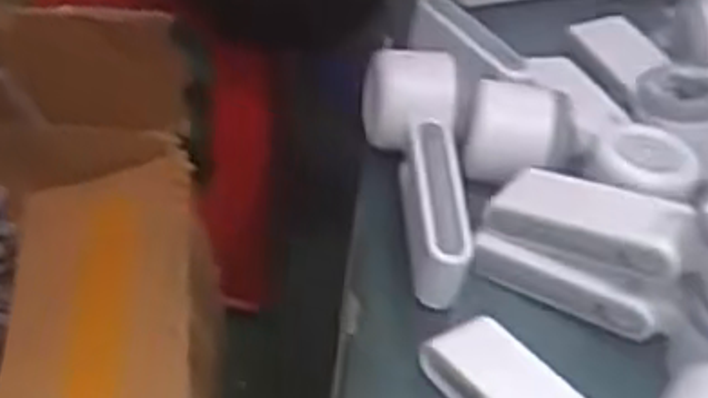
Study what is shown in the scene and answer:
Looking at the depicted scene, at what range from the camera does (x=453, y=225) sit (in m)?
0.568

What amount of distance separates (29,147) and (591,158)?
1.772ft

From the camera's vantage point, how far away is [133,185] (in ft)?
3.000

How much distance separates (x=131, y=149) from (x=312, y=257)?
1.324 feet

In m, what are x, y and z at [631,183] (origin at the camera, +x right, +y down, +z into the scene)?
(0.143, -0.008, 0.595)

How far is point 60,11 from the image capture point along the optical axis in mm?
860

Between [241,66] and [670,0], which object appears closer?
[670,0]

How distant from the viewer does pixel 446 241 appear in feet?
1.855

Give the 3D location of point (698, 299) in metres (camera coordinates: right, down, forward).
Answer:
(0.163, 0.048, 0.549)

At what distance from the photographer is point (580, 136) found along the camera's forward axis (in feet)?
2.049

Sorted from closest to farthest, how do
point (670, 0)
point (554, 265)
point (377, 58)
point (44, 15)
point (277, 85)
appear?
1. point (554, 265)
2. point (377, 58)
3. point (670, 0)
4. point (44, 15)
5. point (277, 85)

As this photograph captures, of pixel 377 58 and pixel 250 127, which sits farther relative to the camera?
pixel 250 127

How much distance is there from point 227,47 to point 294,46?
0.284 feet

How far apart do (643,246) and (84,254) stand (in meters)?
0.496

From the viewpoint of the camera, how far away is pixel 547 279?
1.902 feet

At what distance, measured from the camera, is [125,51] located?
882 mm

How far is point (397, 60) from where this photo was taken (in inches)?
25.64

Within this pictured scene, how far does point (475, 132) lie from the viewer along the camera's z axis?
0.641 m

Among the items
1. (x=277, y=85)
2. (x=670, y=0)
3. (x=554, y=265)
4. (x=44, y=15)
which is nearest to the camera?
(x=554, y=265)

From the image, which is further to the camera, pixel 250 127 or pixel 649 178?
pixel 250 127

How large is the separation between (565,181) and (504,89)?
7.2 centimetres

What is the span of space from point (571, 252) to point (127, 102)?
46.4 centimetres

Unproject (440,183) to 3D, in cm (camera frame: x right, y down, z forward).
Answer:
(4.4, -0.8, 58.0)
